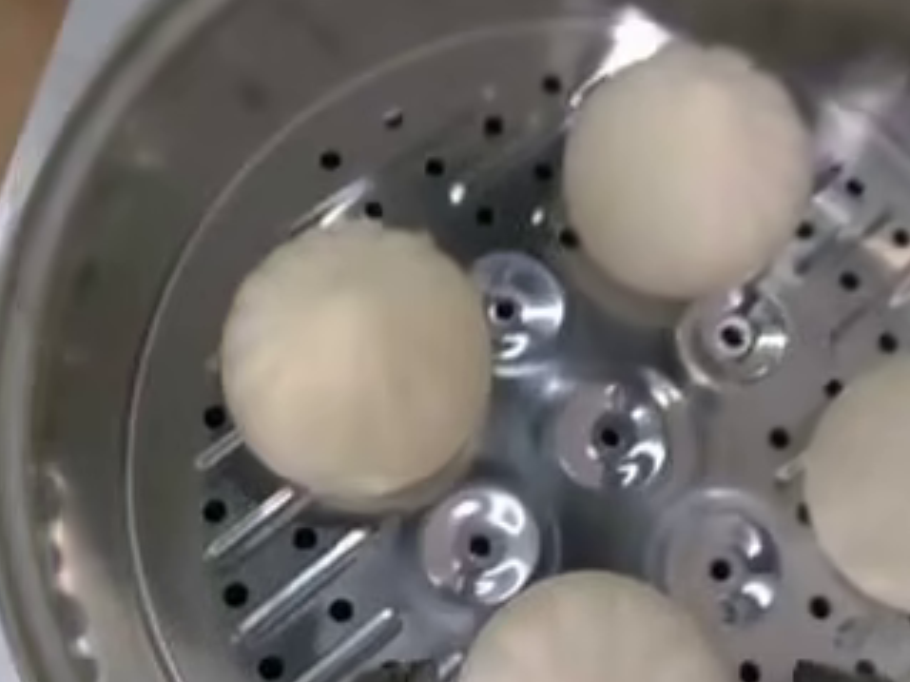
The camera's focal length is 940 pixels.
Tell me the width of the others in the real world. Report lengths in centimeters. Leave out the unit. 7.3
